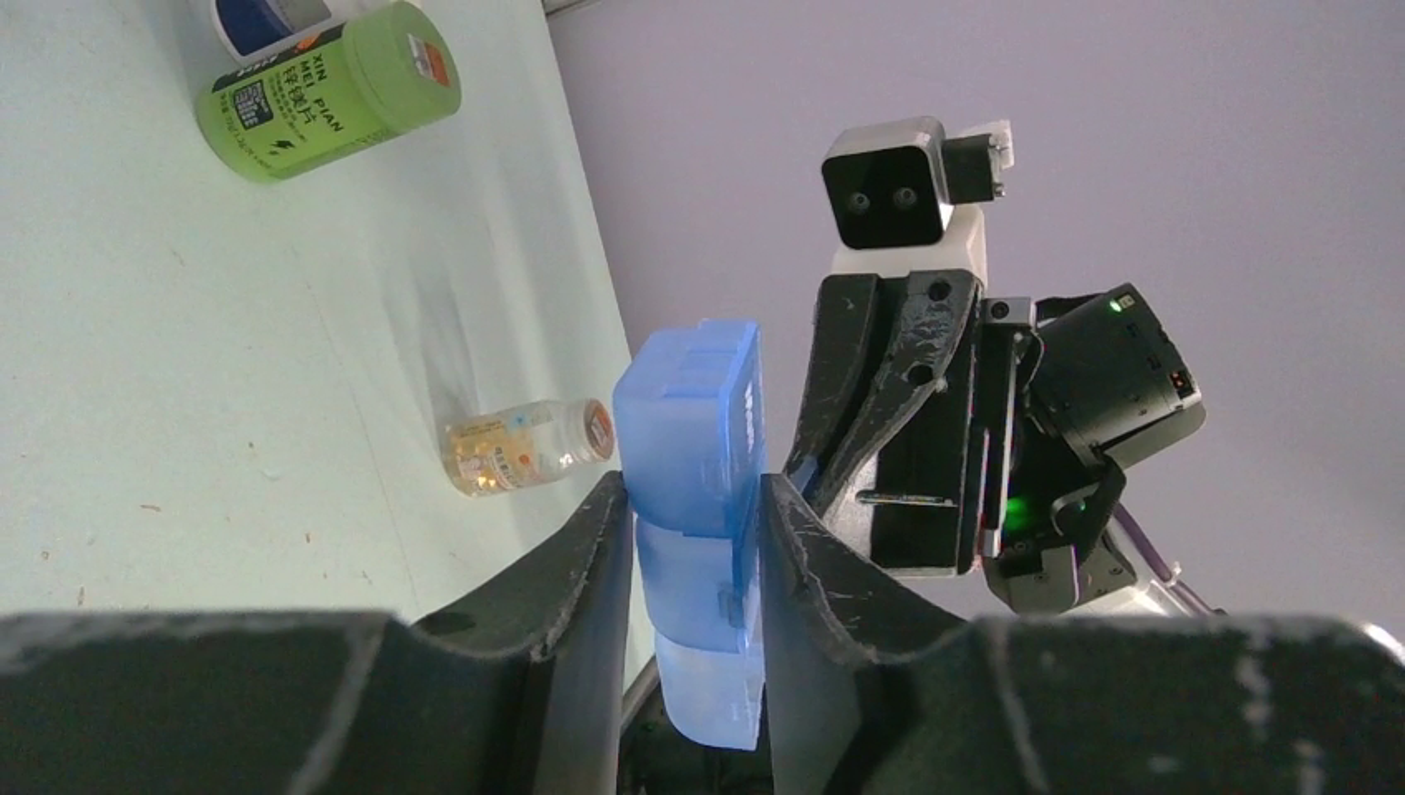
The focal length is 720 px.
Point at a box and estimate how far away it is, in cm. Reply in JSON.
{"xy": [698, 431], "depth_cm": 11.8}
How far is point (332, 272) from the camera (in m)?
0.378
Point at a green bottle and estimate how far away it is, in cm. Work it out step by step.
Location: (327, 91)
Edge pixels: (206, 140), (448, 47)
Size in the image = sqrt((448 - 206)^2 + (140 - 47)^2) = 259 px
Real size ≈ 11.7 cm
Depth = focal length * real size / size in the image = 720 * 11.7 / 259 = 32.5 cm
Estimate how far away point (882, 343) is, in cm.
24.2
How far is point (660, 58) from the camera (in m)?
0.824
